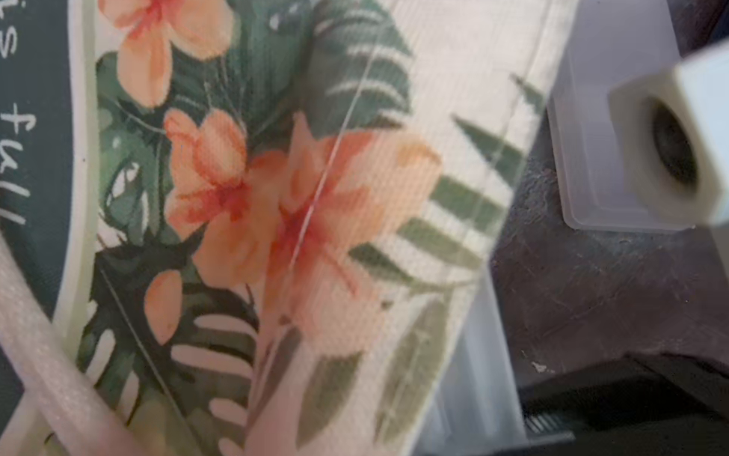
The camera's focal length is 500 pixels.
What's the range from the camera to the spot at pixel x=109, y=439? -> 10.6 centimeters
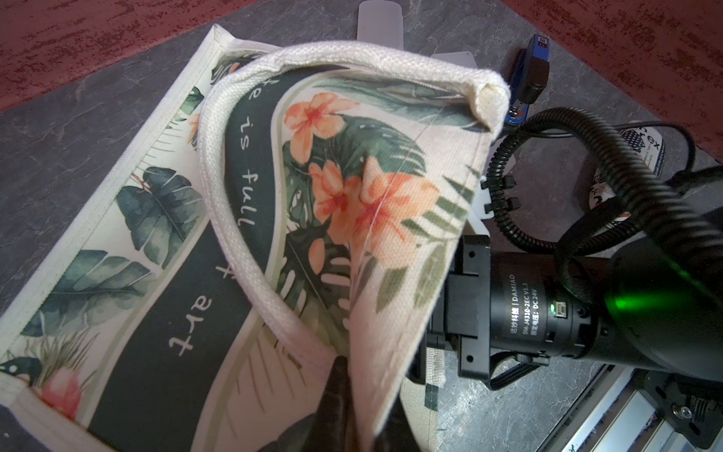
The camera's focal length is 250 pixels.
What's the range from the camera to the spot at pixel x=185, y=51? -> 41.1 centimeters
